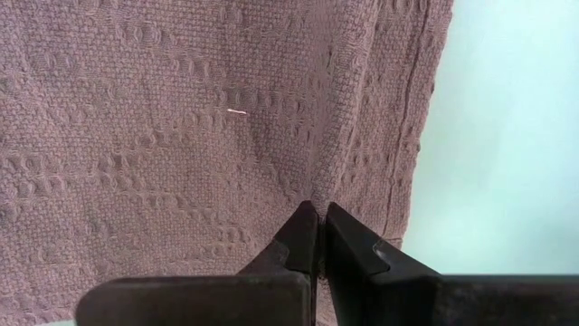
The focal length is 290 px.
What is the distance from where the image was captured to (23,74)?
0.336 feet

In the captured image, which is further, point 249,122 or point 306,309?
point 249,122

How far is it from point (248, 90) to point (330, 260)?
0.245 ft

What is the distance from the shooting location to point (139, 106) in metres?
0.114

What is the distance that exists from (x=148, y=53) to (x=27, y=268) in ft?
0.344

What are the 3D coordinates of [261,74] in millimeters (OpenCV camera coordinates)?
(-12, -38, 120)

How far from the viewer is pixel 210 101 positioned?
11.9 centimetres

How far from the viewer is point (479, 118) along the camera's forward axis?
0.523 feet

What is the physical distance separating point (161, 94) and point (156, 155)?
0.085 ft

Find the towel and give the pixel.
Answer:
[316,185]

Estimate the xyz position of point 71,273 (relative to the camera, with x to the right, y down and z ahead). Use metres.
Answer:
(-0.098, 0.048, 0.129)

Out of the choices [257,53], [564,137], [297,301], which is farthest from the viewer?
[564,137]

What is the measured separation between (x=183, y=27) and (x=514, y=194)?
0.693ft

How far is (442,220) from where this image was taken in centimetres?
18.4

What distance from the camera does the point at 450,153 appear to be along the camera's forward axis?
0.541 ft

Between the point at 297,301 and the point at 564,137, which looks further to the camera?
the point at 564,137

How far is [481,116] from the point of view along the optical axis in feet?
0.522

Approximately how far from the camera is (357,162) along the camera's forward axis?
14.6 centimetres
